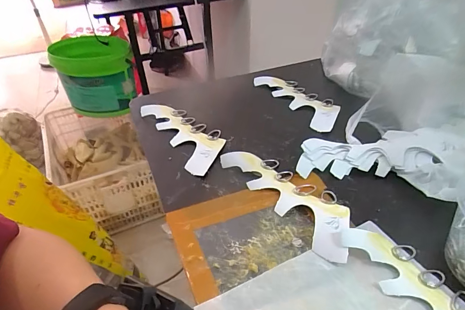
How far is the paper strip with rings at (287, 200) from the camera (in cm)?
41.7
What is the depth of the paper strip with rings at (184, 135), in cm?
54.1
